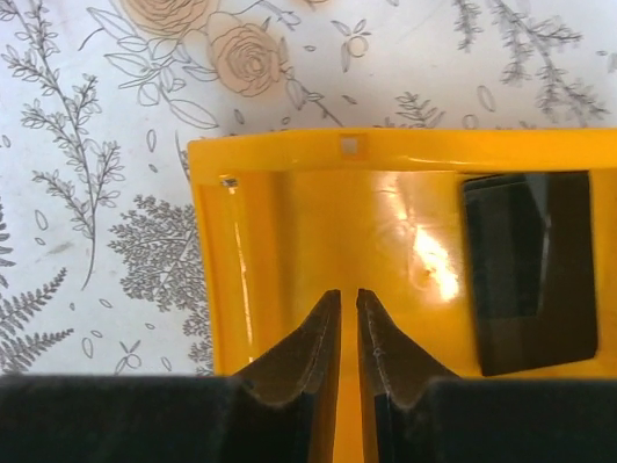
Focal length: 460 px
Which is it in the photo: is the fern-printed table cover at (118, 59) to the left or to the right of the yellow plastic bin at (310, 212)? Left
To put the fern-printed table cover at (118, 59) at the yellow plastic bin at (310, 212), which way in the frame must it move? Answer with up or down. Down
